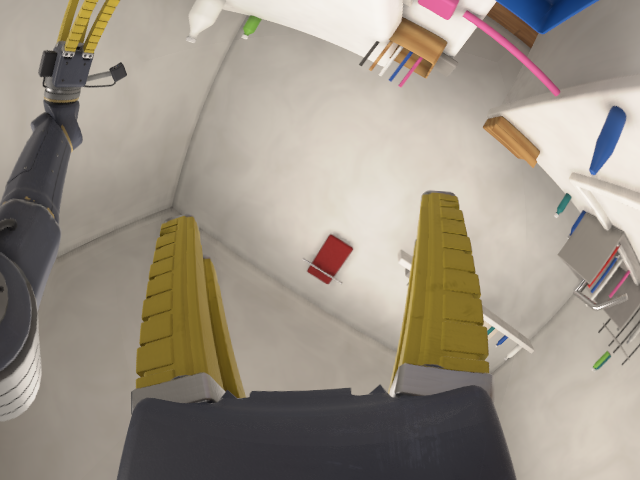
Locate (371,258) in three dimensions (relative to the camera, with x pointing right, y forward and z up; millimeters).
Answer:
(366, 1842, -132)

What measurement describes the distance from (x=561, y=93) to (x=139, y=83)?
6.032 ft

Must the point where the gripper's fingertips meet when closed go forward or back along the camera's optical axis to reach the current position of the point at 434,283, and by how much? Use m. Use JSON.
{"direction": "back", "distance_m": 0.069}

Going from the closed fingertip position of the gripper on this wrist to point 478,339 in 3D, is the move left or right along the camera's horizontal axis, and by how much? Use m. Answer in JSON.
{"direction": "right", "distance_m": 0.049}

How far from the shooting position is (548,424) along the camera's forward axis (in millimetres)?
1010

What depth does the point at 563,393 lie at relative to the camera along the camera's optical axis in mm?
1062

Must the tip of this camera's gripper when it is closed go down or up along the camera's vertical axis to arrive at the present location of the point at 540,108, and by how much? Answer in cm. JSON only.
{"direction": "up", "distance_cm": 34.9}

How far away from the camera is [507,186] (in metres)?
1.408

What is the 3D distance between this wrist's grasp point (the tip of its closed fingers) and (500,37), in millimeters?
575

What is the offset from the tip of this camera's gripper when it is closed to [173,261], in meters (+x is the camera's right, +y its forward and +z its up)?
(-0.055, -0.049, -0.013)

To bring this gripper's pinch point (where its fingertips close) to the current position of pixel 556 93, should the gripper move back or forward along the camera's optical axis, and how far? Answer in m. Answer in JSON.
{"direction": "forward", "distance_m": 0.183}

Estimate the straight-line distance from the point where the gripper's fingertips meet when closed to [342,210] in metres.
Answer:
1.645

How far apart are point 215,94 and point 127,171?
0.867 meters

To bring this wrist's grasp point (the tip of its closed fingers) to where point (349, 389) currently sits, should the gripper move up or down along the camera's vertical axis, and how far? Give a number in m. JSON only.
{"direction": "down", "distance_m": 0.039}

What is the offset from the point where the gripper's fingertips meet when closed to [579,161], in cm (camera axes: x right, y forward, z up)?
(81.2, 35.6, 24.0)

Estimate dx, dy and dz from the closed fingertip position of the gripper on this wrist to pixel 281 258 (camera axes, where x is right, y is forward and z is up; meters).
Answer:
(-0.294, 1.887, -0.149)

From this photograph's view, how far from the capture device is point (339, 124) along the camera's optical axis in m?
1.570

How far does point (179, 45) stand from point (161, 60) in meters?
0.152

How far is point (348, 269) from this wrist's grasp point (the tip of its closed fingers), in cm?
179.9

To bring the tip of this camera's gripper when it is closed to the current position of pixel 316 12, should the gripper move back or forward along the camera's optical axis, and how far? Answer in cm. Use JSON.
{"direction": "forward", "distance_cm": 39.2}
